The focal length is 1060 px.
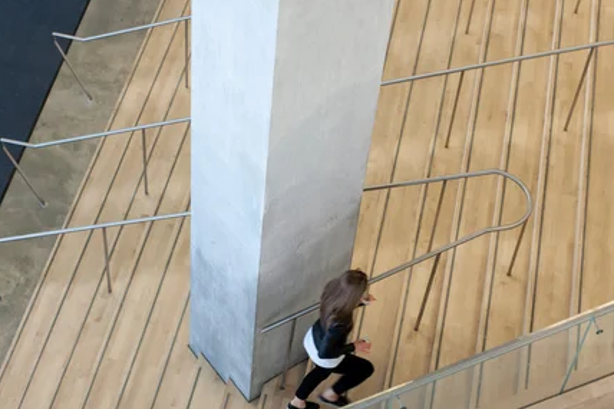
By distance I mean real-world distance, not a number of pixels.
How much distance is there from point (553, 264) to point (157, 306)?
212 centimetres

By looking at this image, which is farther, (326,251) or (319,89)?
(326,251)

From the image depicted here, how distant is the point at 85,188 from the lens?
6.23 metres

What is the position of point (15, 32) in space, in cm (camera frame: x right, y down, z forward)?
(-207, -122, 742)

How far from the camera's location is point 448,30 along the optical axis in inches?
264

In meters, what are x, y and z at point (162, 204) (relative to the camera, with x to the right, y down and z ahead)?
(-0.84, 0.00, 6.12)

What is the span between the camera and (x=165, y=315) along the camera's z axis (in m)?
5.61

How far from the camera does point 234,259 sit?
4526mm

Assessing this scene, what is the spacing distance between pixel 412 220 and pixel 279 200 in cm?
188

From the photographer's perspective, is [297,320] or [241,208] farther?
[297,320]

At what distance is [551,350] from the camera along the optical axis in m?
4.38

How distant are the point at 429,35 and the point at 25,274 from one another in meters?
2.89

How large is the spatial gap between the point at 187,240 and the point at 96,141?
1257mm

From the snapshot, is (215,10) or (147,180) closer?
(215,10)

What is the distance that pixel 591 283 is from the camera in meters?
5.57

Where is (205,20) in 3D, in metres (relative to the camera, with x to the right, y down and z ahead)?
(-0.36, -0.65, 3.75)

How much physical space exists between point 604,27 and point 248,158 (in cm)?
355

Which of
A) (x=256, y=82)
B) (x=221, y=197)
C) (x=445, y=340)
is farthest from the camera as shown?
(x=445, y=340)

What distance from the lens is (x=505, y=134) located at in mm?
6176

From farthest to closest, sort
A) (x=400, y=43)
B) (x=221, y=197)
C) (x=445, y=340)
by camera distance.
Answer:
(x=400, y=43)
(x=445, y=340)
(x=221, y=197)

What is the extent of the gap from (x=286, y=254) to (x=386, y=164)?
71.2 inches

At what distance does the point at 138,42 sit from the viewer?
7531 millimetres

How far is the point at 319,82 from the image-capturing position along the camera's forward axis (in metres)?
3.73
